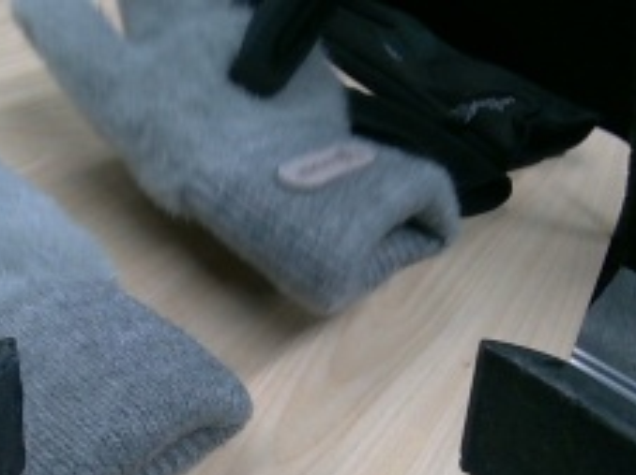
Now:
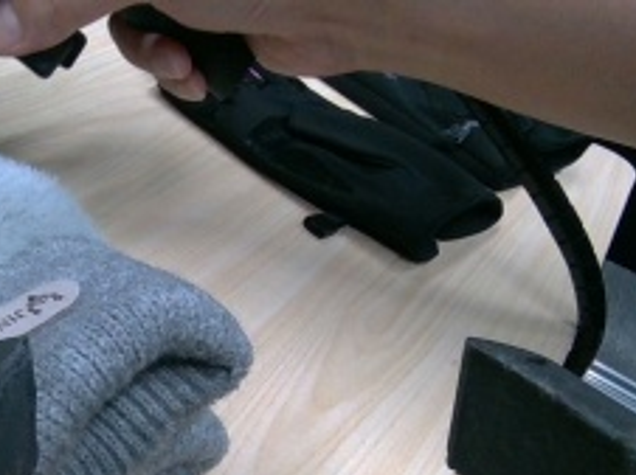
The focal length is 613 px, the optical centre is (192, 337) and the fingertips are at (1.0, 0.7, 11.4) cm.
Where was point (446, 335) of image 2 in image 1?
[460, 311]
